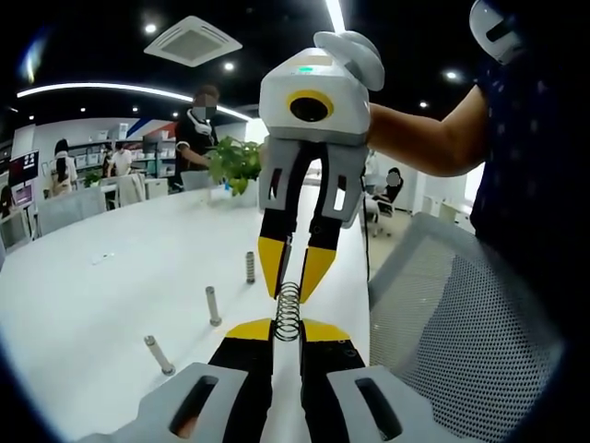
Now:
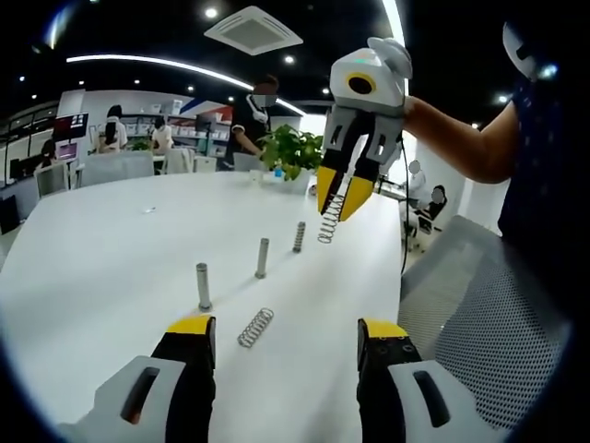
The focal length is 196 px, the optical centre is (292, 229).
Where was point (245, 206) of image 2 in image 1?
[196, 233]
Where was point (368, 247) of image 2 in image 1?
hidden
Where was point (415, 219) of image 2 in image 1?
[374, 205]
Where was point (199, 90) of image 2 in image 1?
[144, 110]
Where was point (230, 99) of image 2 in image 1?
[175, 114]
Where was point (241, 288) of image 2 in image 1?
[201, 337]
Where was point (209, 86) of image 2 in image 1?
[153, 104]
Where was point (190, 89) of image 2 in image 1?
[134, 110]
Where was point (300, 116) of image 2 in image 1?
[246, 122]
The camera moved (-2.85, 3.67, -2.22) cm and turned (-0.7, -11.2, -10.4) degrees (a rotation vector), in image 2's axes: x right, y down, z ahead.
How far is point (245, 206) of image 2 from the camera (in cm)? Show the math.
Same point in image 1: (196, 233)
Lens distortion: too large to triangulate
Depth ≈ 59.6 cm
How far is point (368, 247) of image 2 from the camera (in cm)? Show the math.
Same point in image 1: hidden, so can't triangulate
Depth ≈ 45.2 cm
